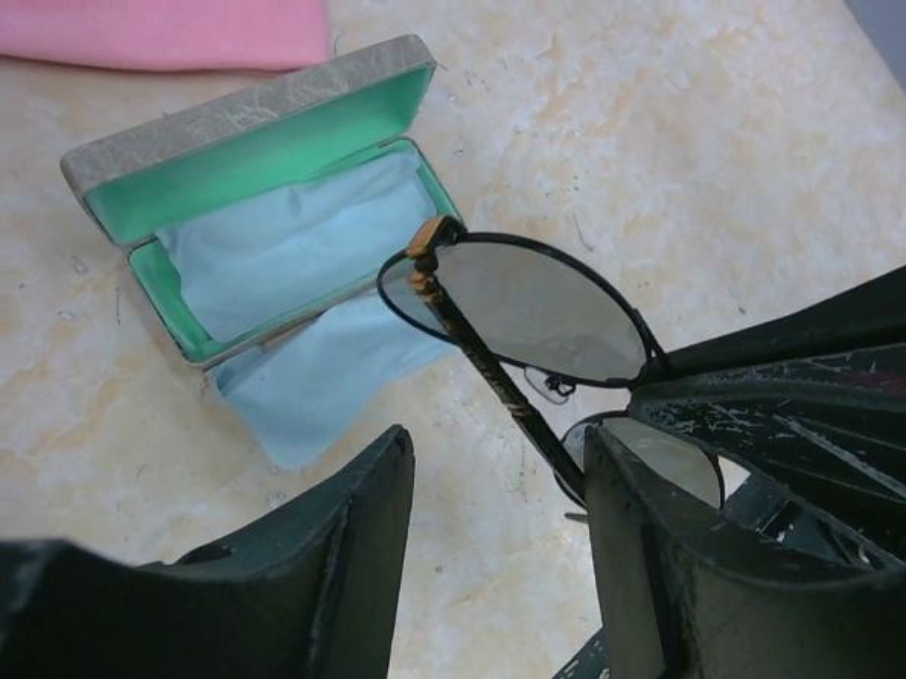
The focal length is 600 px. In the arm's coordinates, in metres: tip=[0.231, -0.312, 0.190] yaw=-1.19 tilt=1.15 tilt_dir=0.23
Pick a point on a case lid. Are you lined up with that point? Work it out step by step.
Case lid: at (268, 136)
Spot straight below the gripper: (498, 442)
Gap right in the image: about -0.073 m
Gap up in the image: about 0.140 m
Image right, in the arm's axes = (cos(yaw), sin(yaw)) = (cos(-1.19), sin(-1.19)) = (0.372, -0.928)
Image up, in the arm's axes = (-sin(yaw), cos(yaw)) = (0.928, 0.372)
Move = gap right * image right + gap up * image up = -0.073 * (0.372, -0.928) + 0.140 * (0.928, 0.372) = (0.103, 0.120) m
New position = tip + move = (0.231, -0.312) + (0.103, 0.120) = (0.334, -0.192) m
Length of the move = sqrt(0.103^2 + 0.120^2) = 0.158 m
Lined up (within 0.02 m)? 0.158 >= 0.02, so no
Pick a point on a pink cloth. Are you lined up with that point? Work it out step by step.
Pink cloth: at (116, 34)
Spot straight below the gripper: (498, 442)
Gap right in the image: about -0.155 m
Gap up in the image: about 0.214 m
Image right, in the arm's axes = (cos(yaw), sin(yaw)) = (cos(-1.19), sin(-1.19)) = (0.372, -0.928)
Image up, in the arm's axes = (-sin(yaw), cos(yaw)) = (0.928, 0.372)
Move = gap right * image right + gap up * image up = -0.155 * (0.372, -0.928) + 0.214 * (0.928, 0.372) = (0.141, 0.223) m
New position = tip + move = (0.231, -0.312) + (0.141, 0.223) = (0.372, -0.089) m
Length of the move = sqrt(0.141^2 + 0.223^2) = 0.264 m
Lined up (within 0.02 m)? 0.264 >= 0.02, so no
